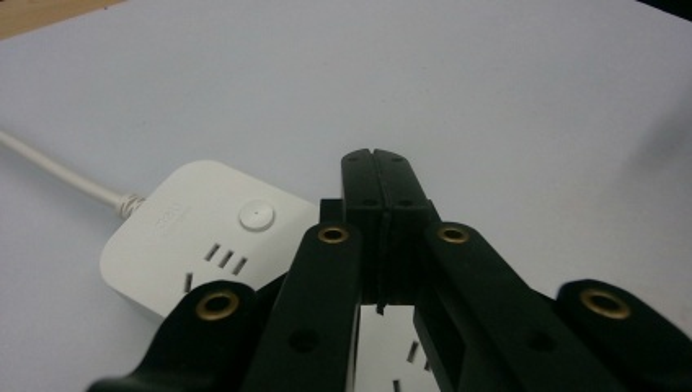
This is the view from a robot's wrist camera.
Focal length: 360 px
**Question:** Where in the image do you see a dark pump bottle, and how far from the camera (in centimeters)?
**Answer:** I can't answer that: there isn't a dark pump bottle in the photo.

